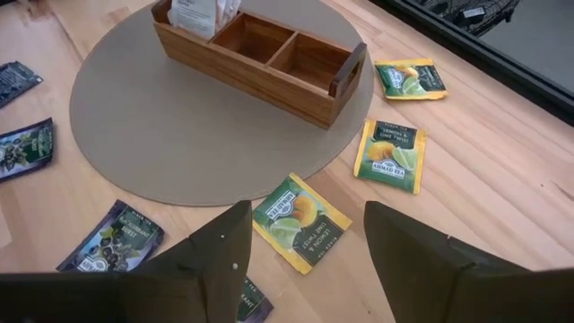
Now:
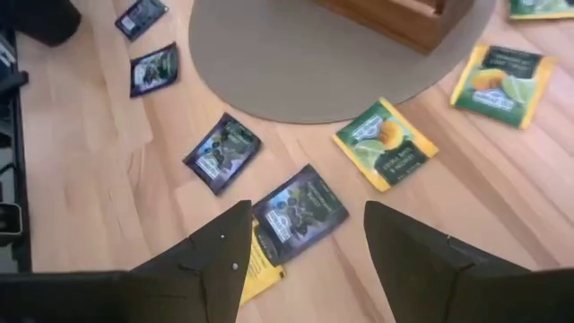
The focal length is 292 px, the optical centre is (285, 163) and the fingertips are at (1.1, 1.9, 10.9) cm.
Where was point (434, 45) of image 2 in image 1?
[332, 121]
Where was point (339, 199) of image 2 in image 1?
[260, 288]
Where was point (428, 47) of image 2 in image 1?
[327, 123]
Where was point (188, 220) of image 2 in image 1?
out of view
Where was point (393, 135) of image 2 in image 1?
[307, 211]
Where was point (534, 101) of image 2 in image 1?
[419, 168]
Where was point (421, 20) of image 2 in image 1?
[319, 100]
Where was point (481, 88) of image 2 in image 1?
[376, 159]
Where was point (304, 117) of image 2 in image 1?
[211, 200]
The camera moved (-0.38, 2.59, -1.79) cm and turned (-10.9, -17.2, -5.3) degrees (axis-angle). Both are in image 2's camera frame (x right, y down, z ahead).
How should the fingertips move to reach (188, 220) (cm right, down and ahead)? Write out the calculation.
Match in image 1: out of view, so can't triangulate
Depth by eye ~ 30.9 cm
Right of the camera = (x - centre x) * depth / focal length = (188 - 285) * 30.9 / 292 = -10.3 cm
Down from the camera = (y - centre y) * depth / focal length = (220 - 163) * 30.9 / 292 = 6.0 cm
From the fingertips = (right, down, depth) - fingertips = (-10.3, 6.0, 30.9) - (1.1, 1.9, 10.9) = (-11.4, 4.1, 20.0) cm
Would closing now pinch that exact spot? no
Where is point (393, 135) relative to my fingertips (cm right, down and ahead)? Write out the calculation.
Match in image 1: (307, 211)
Lens distortion: small
Without the rotation = (307, 211) rotated by (10.9, 17.2, 5.3) degrees = (397, 162)
Parallax in y = 162 - 135 = 27 px
Pixels from centre = 162 - 163 = -1 px
Depth = (focal length * move down - pixels from centre * move ahead) / parallax = (292 * 2.59 - (-1) * (-1.79)) / 27 = (756.28 - 1.79) / 27 = 754.49 / 27 = 27.9 cm
Right of the camera = (x - centre x) * depth / focal length = (393 - 285) * 27.9 / 292 = 10.3 cm
Down from the camera = (y - centre y) * depth / focal length = (135 - 163) * 27.9 / 292 = -2.7 cm
From the fingertips = (right, down, depth) - fingertips = (10.3, -2.7, 27.9) - (1.1, 1.9, 10.9) = (9.2, -4.6, 17.0) cm
Would closing now pinch that exact spot? no
